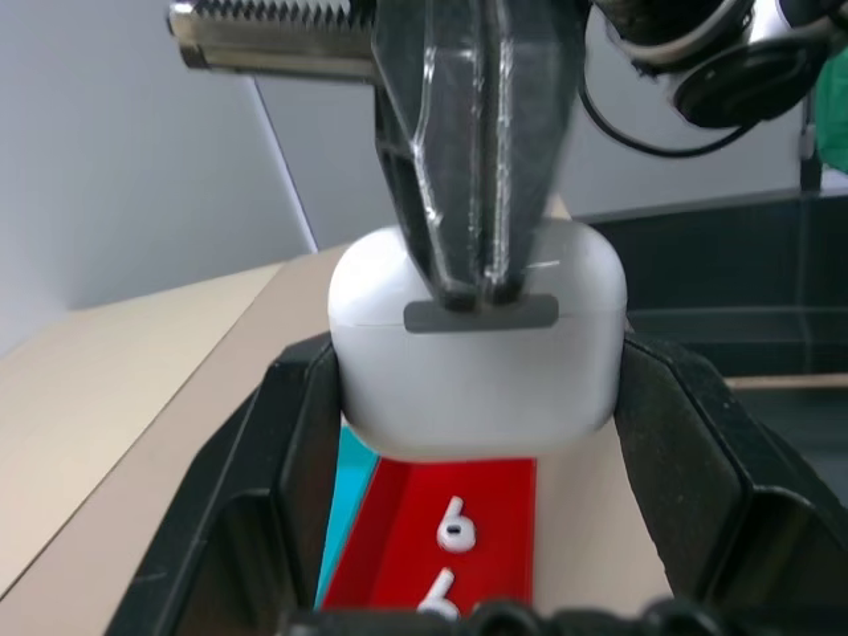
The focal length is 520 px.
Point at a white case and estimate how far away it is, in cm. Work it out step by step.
Pixel: (467, 394)
Opposite edges: (334, 348), (622, 334)
Apparent size = √((622 − 334)² + (348 − 334)²) = 288 px
Actual size ≈ 4.8 cm
Depth = focal length × actual size ÷ apparent size = 520 × 4.8 ÷ 288 = 8.7 cm
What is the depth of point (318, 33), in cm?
10.0
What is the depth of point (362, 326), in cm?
8.6
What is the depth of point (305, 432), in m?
0.069
